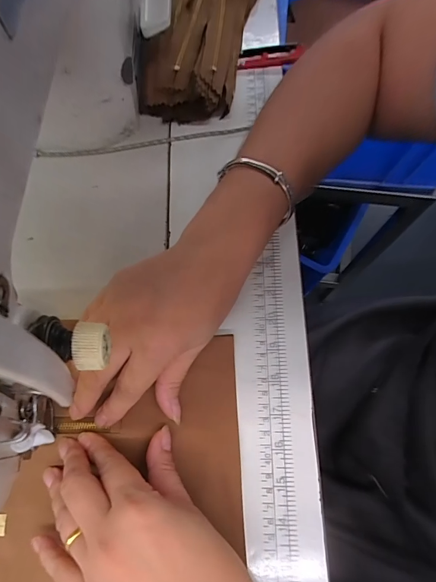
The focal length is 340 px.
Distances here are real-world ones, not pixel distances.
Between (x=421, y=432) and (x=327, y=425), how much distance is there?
0.354ft

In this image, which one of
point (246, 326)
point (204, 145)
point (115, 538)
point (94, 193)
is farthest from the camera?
point (204, 145)

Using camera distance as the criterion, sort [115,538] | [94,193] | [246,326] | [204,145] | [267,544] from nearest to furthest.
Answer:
[115,538] < [267,544] < [246,326] < [94,193] < [204,145]

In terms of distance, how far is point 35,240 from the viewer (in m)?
0.29

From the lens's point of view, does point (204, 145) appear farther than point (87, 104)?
Yes

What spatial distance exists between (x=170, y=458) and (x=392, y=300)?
361mm

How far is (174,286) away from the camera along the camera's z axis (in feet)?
0.70

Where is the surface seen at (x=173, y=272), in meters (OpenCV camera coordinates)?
(-0.030, -0.009, 0.219)

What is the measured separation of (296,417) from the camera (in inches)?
9.75

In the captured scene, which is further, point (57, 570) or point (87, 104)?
point (87, 104)

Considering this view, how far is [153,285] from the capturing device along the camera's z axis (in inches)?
8.38

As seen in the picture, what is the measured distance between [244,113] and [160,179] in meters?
0.11

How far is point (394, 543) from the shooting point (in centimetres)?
33.2

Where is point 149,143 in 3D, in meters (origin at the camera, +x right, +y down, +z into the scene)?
(-0.067, -0.131, 0.344)

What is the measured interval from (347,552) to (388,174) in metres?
0.60

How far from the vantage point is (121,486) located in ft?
0.56

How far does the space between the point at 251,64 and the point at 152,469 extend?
389 mm

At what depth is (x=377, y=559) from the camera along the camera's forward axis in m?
0.31

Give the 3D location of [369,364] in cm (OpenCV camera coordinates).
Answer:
(18.6, 9.7, 43.0)

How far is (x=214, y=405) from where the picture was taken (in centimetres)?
24.5

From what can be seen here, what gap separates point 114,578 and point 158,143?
345mm

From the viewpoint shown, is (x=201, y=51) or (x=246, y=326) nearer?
(x=246, y=326)

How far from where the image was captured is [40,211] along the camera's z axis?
30.3 centimetres
